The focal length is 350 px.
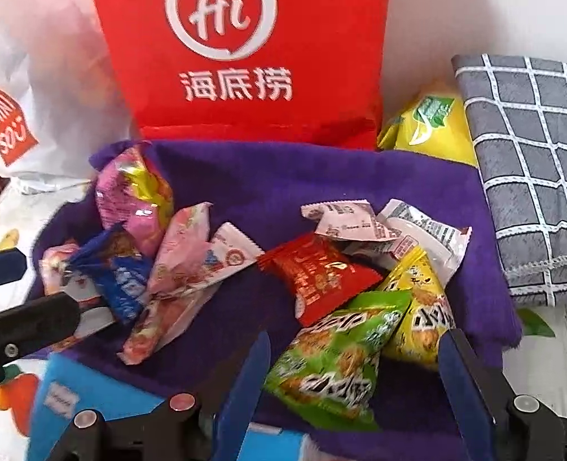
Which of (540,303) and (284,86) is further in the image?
(284,86)

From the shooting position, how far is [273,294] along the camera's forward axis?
0.231m

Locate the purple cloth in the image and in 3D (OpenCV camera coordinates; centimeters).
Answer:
[258,184], at (-2.2, -3.9, 29.5)

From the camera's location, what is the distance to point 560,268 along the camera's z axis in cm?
17.7

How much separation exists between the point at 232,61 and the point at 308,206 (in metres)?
0.126

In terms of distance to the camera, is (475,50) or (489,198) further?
(475,50)

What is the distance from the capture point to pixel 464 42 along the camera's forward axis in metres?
0.269

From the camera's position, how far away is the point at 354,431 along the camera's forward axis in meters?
0.142

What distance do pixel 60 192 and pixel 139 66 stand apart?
19.6 cm

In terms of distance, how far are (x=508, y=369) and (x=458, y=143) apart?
17.9 centimetres

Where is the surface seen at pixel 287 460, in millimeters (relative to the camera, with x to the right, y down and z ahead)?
(-3, 92, 119)

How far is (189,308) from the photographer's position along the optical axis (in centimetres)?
22.3

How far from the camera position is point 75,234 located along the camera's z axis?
0.851ft

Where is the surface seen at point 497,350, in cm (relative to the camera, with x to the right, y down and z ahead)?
(11.2, 6.5, 15.2)

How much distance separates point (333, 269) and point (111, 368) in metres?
0.154

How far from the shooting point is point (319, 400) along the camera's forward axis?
0.147 meters

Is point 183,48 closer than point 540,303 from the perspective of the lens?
No

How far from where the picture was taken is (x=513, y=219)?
0.197 metres
